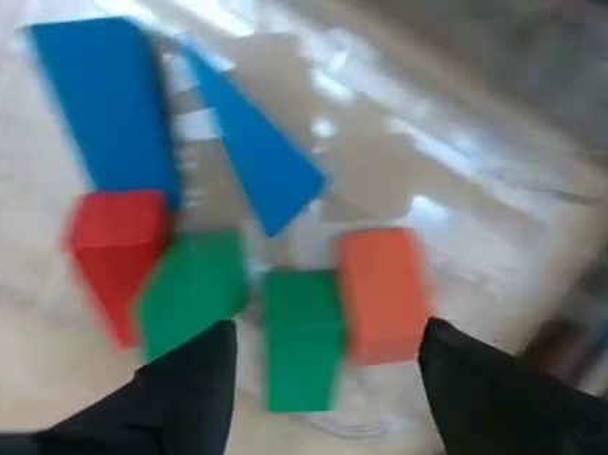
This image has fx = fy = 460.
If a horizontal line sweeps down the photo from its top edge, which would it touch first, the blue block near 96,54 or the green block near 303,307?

The blue block

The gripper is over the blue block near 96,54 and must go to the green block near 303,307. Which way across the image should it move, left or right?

Right

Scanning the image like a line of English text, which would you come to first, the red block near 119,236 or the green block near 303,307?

The red block

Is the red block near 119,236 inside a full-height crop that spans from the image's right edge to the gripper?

No

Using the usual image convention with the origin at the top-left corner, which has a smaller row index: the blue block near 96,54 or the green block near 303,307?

The blue block

